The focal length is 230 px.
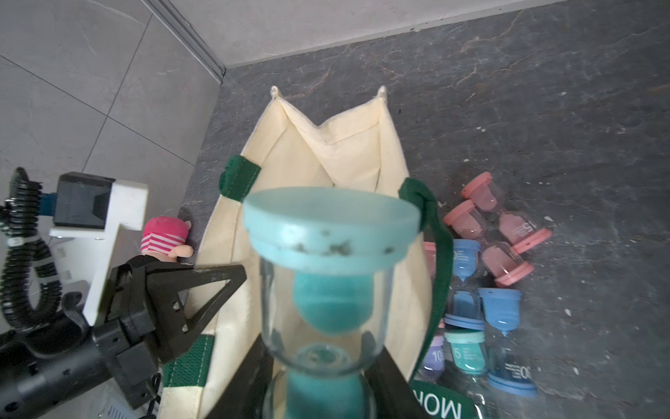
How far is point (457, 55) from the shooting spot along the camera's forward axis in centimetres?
42.3

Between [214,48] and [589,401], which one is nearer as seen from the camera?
[589,401]

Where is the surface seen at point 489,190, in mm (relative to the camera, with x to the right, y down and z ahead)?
(233, -26, 331)

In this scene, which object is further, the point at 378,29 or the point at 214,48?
the point at 214,48

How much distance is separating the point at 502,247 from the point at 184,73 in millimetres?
812

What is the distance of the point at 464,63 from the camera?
414 mm

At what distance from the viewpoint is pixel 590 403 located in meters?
0.25

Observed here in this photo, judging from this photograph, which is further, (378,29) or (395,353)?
(378,29)

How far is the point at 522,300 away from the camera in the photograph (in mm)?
297

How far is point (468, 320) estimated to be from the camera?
0.28 meters

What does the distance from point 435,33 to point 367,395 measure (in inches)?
22.49

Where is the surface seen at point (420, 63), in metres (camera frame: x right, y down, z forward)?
(0.184, -0.260, 0.447)

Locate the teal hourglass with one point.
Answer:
[328, 290]

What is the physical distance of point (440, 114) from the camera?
403 mm

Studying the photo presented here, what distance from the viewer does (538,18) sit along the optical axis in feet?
1.27

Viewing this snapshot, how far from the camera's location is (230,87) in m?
0.66

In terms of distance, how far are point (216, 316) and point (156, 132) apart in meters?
0.57

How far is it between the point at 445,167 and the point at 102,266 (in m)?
0.42
